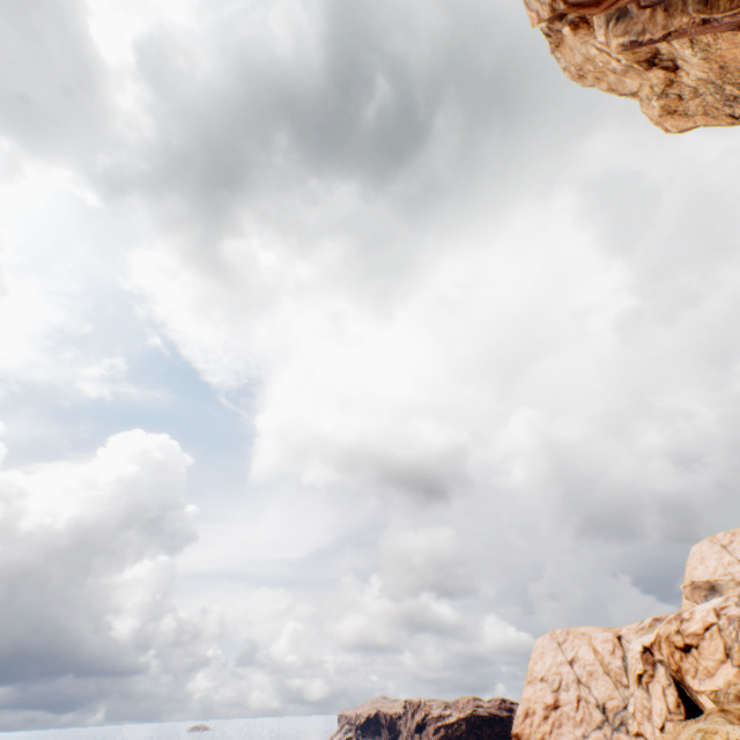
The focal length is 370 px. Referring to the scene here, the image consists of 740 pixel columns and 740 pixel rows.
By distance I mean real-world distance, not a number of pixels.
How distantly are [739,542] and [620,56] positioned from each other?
9094 centimetres

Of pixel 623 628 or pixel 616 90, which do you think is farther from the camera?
pixel 623 628

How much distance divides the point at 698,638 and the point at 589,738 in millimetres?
34815

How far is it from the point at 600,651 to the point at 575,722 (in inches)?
524

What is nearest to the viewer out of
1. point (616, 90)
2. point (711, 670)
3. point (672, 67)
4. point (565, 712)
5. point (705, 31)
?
point (705, 31)

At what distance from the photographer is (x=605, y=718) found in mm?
66875

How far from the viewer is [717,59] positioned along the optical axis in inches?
497

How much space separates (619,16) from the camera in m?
8.05

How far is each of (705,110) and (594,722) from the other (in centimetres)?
9568

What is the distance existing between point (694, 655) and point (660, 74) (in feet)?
225

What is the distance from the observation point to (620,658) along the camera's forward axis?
68.9 m

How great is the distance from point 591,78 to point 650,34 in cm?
1564

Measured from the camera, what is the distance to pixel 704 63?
13.1 metres

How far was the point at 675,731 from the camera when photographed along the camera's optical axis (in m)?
41.6

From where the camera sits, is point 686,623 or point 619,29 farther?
point 686,623

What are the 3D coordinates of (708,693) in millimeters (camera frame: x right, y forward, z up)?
(39105, 42781, -37367)

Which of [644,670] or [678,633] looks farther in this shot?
[644,670]

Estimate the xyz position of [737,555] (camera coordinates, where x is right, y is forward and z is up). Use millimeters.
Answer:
(66911, 67438, -33824)

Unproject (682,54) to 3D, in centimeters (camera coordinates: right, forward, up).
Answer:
(1158, 1370, 1167)

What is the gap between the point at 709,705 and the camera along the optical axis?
4516cm

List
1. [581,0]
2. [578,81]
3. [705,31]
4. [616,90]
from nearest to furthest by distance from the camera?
[581,0]
[705,31]
[616,90]
[578,81]

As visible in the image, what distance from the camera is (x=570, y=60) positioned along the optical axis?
1902 centimetres

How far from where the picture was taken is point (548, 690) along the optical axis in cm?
7681
